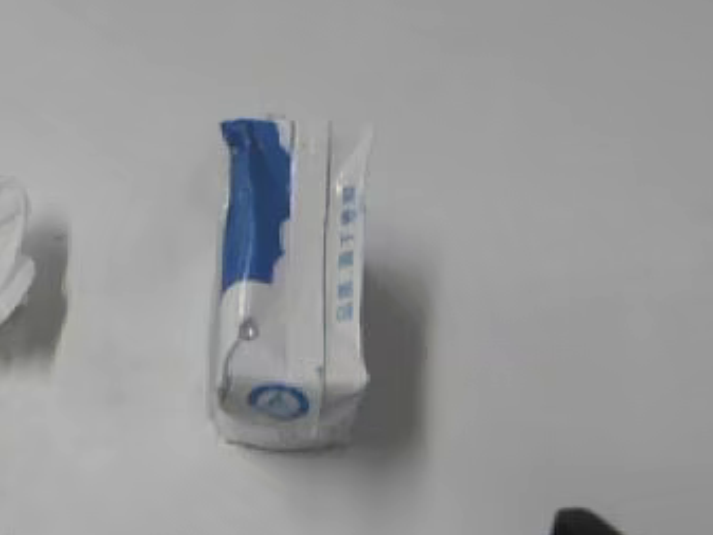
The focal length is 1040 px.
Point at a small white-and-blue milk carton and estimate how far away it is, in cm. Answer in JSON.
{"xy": [288, 280], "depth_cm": 22.6}
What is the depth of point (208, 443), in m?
0.32
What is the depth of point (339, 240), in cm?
23.0
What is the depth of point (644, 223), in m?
0.34
